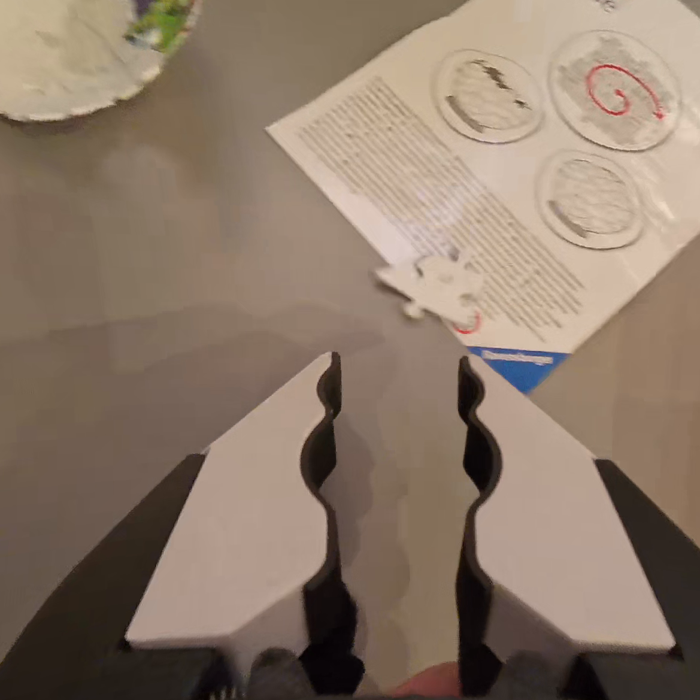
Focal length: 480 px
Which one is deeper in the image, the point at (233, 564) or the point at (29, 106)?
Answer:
the point at (29, 106)
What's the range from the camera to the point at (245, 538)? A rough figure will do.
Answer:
8 centimeters
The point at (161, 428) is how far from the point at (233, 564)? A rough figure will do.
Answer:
11 centimeters
